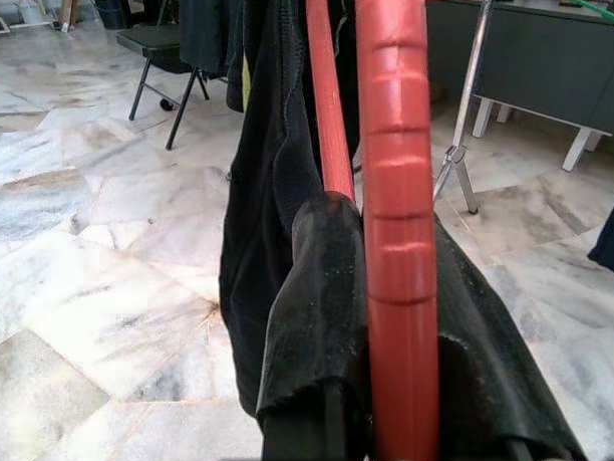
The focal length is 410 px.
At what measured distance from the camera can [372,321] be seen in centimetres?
5.9

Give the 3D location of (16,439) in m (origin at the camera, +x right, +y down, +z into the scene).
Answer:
(-0.560, 0.403, 0.790)

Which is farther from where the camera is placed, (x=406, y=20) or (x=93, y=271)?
(x=93, y=271)

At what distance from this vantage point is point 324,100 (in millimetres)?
128

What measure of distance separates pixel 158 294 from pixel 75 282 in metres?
0.240

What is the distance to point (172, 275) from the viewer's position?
113.0 cm

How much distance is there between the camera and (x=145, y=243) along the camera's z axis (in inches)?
48.72

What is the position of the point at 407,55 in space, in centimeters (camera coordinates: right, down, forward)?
(1.6, -2.7, 6.3)

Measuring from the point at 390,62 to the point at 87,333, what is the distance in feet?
3.596

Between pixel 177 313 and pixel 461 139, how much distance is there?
0.853m

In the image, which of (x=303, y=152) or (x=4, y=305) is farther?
(x=4, y=305)

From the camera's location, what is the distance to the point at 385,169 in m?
0.062

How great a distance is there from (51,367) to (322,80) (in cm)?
102.8

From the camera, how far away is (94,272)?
113.7cm

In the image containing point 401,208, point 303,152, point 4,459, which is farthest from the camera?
point 4,459

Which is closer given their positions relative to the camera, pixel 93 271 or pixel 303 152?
pixel 303 152

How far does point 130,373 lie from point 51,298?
0.351 metres

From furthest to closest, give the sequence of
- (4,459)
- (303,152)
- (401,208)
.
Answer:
(4,459) > (303,152) > (401,208)

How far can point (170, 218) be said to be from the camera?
133.8 centimetres

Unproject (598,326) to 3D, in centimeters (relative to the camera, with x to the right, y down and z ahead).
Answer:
(72.2, 23.8, 100.3)

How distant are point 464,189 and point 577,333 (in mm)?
497

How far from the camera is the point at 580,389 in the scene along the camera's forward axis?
87.5cm

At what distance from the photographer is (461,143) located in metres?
1.056
